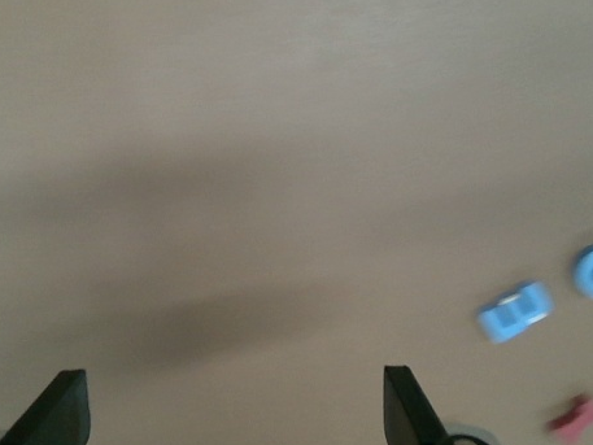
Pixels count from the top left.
Prompt: Which of pixel (556, 24) and the red letter is at the front, depth-wise?
Response: pixel (556, 24)

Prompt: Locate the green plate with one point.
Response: not in this picture

Prompt: How distant is pixel (296, 99) from pixel (415, 432), in cm?
Response: 19.9

Prompt: Pixel (261, 301) is how far from pixel (430, 94), in cm?
Response: 15.5

